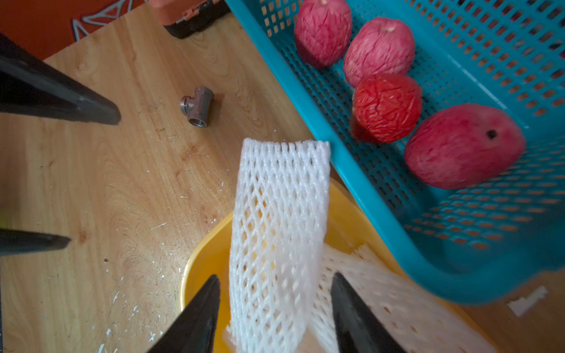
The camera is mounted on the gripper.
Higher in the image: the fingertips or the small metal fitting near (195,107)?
In the image, the small metal fitting near (195,107) appears higher than the fingertips.
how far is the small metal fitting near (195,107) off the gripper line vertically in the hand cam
On the wrist cam picture, the small metal fitting near (195,107) is away from where the fingers aim, vertically, by 4.2 cm up.
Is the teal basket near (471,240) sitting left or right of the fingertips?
Relative to the gripper, the teal basket near (471,240) is on the right.
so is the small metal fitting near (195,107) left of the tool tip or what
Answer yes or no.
Yes
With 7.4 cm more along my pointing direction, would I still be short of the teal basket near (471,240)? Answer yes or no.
No
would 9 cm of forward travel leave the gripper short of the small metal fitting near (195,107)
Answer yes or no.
Yes
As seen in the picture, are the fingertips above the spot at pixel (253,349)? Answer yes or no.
Yes.
